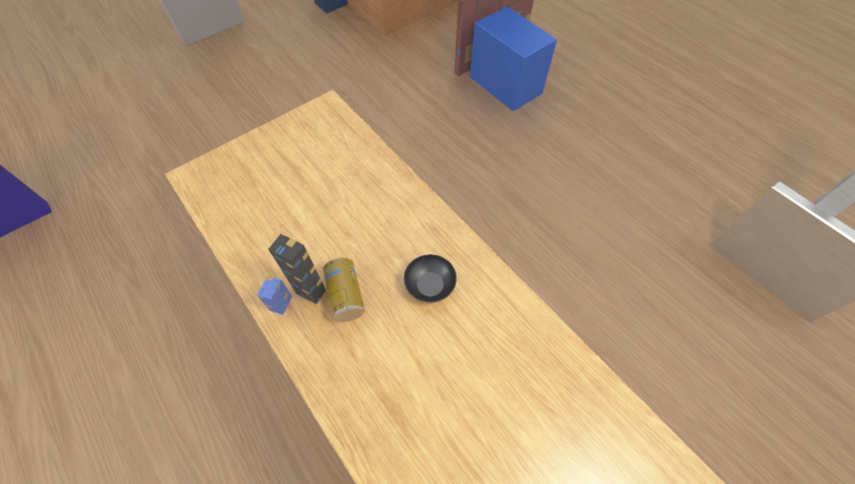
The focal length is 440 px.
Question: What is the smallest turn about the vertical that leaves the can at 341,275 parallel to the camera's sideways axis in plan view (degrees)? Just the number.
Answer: 73

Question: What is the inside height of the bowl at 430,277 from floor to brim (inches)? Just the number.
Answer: 1.3

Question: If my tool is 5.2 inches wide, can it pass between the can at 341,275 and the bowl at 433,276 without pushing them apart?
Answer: no

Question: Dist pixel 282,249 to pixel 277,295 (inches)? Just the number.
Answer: 5.7

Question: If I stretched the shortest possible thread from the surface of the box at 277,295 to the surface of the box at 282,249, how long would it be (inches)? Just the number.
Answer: 0.4

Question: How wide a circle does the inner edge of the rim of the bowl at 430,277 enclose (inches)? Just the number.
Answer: 4.4

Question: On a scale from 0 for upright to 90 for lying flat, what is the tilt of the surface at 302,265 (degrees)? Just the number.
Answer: 0

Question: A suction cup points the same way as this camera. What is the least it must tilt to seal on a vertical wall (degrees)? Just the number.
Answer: 59

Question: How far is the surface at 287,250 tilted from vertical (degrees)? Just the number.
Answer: 89

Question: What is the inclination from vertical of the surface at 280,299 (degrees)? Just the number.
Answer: 0

